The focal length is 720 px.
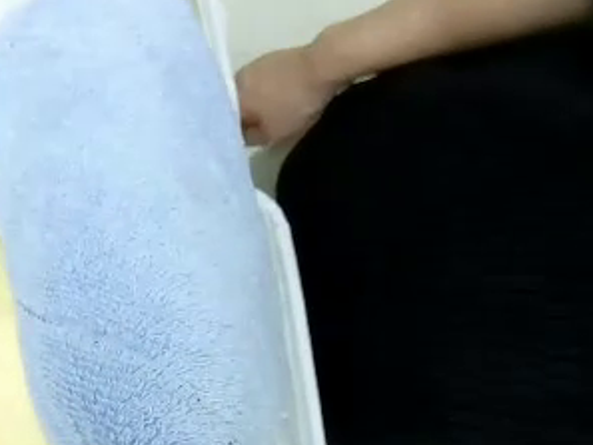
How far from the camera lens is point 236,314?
5.70 inches

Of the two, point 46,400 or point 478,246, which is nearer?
point 46,400

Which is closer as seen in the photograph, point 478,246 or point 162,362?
point 162,362

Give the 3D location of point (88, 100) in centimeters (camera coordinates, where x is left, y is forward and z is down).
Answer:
(4.8, 16.5, -3.0)

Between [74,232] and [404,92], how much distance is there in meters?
0.38

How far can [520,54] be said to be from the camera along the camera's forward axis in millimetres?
432

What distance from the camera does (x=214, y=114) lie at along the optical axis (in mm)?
176

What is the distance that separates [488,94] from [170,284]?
0.33m

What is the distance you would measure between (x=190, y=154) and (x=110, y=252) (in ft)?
0.10

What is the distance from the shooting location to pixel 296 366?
40.8 centimetres

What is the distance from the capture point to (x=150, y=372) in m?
0.13

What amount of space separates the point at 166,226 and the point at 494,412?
281 millimetres

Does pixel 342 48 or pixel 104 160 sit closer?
pixel 104 160

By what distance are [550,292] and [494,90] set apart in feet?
0.44

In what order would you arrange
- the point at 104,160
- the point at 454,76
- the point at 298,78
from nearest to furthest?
the point at 104,160, the point at 454,76, the point at 298,78

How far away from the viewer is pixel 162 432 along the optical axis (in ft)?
0.41

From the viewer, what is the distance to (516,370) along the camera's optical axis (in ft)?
1.19

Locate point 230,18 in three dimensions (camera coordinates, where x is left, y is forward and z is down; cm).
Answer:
(12.8, 146.7, -42.6)

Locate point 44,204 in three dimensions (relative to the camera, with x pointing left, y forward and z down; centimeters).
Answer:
(5.5, 15.3, -0.5)

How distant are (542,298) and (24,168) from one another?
27.5cm

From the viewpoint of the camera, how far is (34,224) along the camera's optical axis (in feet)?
0.50

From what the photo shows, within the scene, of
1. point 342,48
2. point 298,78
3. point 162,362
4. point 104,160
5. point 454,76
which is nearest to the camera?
point 162,362

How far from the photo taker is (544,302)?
0.35 meters
